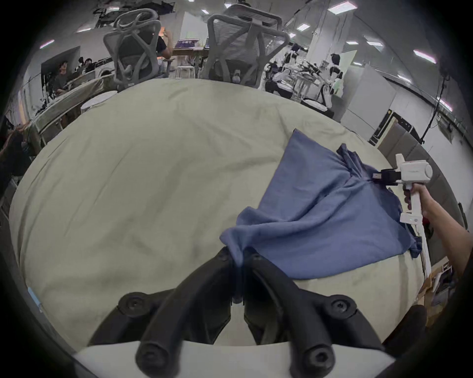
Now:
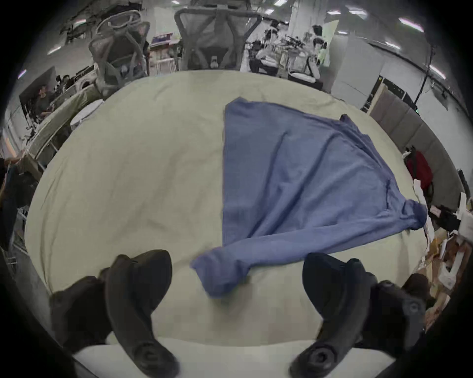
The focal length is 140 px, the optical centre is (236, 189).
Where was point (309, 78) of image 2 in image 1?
[321, 106]
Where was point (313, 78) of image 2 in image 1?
[325, 107]
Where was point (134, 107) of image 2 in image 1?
[146, 105]
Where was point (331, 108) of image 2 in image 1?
[343, 138]
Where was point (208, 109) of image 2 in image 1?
[223, 122]
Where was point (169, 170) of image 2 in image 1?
[170, 181]
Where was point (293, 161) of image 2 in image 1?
[309, 192]
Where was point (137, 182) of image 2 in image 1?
[132, 188]
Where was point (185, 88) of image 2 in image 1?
[201, 96]
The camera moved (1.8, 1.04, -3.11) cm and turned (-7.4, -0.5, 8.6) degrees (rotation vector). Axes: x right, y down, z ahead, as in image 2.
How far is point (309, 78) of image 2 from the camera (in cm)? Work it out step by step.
In image 1: (321, 106)
Lens distortion: too large to triangulate
Estimated depth: about 189.6 cm
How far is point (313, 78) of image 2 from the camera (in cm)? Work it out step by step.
In image 1: (325, 107)
Lens distortion: too large to triangulate
Estimated depth: about 188.8 cm
